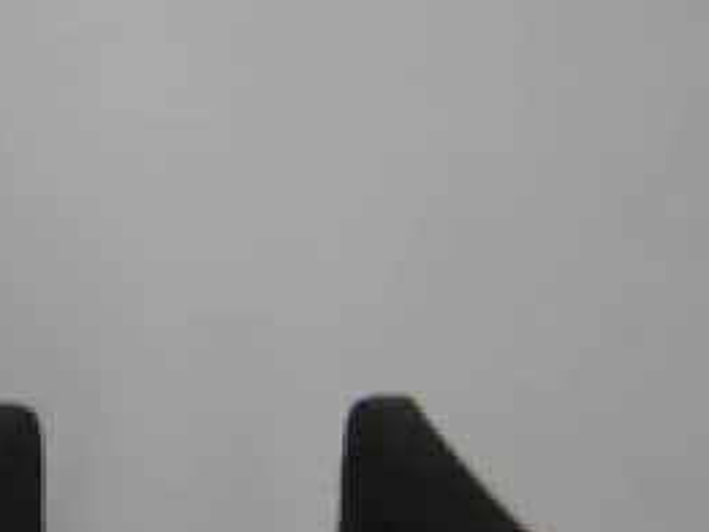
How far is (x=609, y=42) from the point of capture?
0.492 m

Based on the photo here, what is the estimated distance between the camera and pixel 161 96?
44.5 centimetres

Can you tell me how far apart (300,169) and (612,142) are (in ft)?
0.350

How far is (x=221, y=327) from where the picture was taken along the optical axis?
1.301ft

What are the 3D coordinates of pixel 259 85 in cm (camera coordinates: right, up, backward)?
(-3.2, 6.2, -45.5)

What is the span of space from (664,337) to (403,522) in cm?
33.2

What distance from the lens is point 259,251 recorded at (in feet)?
1.361

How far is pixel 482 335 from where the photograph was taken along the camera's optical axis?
41.0 cm

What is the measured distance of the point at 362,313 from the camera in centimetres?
40.8

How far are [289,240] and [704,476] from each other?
0.133m

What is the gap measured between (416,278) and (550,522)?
0.081 meters

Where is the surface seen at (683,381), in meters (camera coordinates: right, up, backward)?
(0.093, -0.032, -0.412)

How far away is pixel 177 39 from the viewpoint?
0.462 m

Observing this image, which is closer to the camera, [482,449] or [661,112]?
[482,449]

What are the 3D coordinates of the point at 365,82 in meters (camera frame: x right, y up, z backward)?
(0.004, 0.063, -0.463)

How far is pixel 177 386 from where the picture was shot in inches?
15.09

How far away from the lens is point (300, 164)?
0.437m

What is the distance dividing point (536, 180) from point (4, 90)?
7.04 inches
